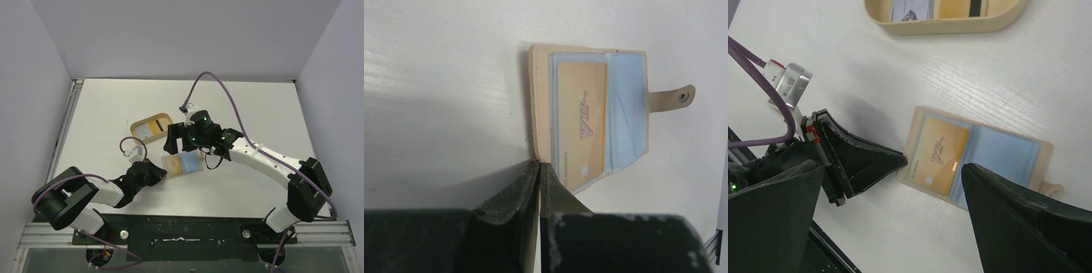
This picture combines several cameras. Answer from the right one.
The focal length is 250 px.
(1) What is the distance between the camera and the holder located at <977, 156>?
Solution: approx. 0.295m
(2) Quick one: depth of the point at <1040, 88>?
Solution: approx. 0.272m
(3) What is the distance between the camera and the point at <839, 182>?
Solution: approx. 0.267m
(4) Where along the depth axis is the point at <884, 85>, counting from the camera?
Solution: approx. 0.338m
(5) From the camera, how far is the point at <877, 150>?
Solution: approx. 0.289m
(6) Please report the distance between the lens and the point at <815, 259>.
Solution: approx. 0.376m
